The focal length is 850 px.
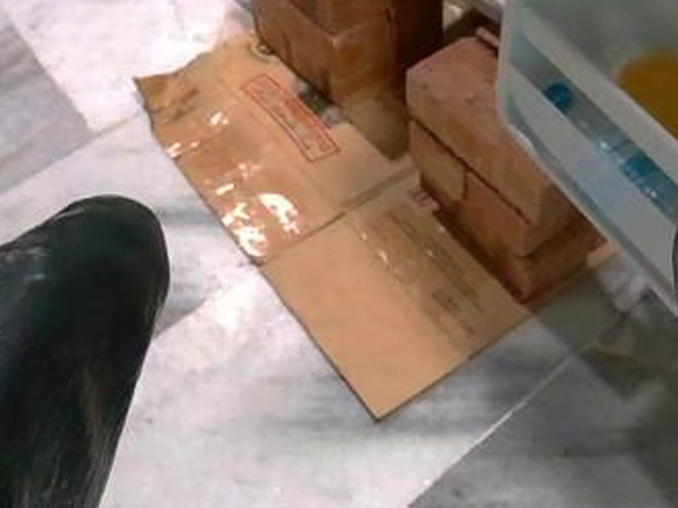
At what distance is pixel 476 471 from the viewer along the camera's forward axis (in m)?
0.825

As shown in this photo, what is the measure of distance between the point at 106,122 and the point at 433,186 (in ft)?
1.500

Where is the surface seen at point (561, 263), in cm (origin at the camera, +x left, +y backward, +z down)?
(-23.7, -89.8, 0.9)

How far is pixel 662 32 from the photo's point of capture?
57.6cm

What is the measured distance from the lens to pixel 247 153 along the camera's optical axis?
1076 millimetres

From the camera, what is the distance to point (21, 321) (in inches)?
2.74

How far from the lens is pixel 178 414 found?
0.891 m

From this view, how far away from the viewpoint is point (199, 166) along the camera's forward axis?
107.3 cm

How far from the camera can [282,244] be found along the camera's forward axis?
993 mm

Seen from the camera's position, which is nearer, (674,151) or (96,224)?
(96,224)

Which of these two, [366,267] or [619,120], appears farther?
[366,267]

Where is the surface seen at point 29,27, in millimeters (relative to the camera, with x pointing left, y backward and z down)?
(460, -1253, -339)

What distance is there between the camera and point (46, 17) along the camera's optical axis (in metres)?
1.261

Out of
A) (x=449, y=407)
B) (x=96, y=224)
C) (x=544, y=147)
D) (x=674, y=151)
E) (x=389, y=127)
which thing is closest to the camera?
(x=96, y=224)

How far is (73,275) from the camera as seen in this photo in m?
0.078

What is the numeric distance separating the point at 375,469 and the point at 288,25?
1.873 ft

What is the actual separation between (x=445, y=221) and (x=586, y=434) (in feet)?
0.941

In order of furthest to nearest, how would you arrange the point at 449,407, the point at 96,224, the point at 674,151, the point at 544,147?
1. the point at 449,407
2. the point at 544,147
3. the point at 674,151
4. the point at 96,224

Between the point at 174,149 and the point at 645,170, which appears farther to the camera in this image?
the point at 174,149

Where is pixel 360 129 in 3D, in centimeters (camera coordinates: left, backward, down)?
(-2.8, -108.1, -16.2)

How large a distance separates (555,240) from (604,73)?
1.066 ft

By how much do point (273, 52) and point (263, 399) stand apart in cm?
52.0

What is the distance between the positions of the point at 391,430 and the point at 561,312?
0.731 feet
